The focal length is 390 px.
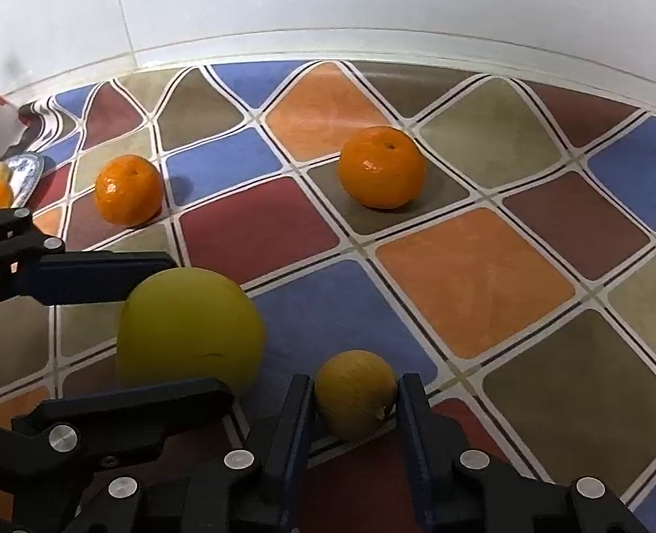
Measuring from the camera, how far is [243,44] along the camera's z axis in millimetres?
270

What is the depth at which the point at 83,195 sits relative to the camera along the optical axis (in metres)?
0.245

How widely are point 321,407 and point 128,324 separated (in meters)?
0.067

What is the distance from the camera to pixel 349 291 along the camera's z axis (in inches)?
6.42

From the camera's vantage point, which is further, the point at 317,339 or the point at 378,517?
the point at 317,339

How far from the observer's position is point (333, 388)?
0.371ft

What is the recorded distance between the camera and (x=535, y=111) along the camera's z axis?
0.665 ft

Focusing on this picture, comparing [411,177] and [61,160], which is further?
[61,160]

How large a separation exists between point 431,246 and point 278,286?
2.82 inches

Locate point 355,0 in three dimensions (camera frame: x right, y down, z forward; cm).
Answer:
(1.6, -18.4, 22.5)

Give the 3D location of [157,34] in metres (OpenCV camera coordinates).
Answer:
(-0.154, -0.206, 0.281)

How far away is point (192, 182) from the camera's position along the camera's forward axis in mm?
233

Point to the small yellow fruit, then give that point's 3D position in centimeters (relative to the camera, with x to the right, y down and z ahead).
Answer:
(356,393), at (0.8, 3.7, 11.1)

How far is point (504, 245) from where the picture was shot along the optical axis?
6.78 inches

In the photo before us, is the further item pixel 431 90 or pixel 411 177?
pixel 431 90

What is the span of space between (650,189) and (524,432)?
0.188m

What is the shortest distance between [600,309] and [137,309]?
182 mm

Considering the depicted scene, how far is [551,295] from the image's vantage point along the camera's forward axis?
15.0cm

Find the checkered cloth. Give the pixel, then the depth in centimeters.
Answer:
(465,274), 16.3 centimeters
